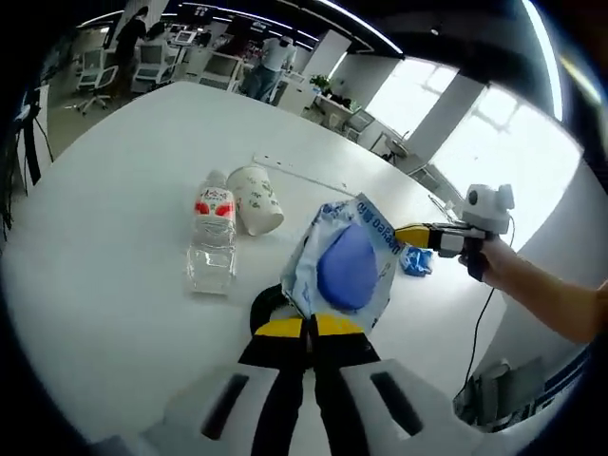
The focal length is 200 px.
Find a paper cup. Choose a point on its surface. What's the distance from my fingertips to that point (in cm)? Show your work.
Where the fingertips would meet: at (305, 303), depth ~ 12.4 cm
Paper cup: at (258, 208), depth ~ 24.5 cm
Forward = object depth - fingertip depth = 24.5 - 12.4 = 12.1 cm
Right of the fingertips ~ -6.1 cm
Down from the fingertips ~ -7.2 cm
Straight-line distance = sqrt(forward**2 + right**2 + down**2) = sqrt(12.1**2 + (-6.1)**2 + (-7.2)**2) = 15.3 cm
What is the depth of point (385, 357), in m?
0.233
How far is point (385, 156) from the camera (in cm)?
279.4
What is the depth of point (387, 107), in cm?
338.0
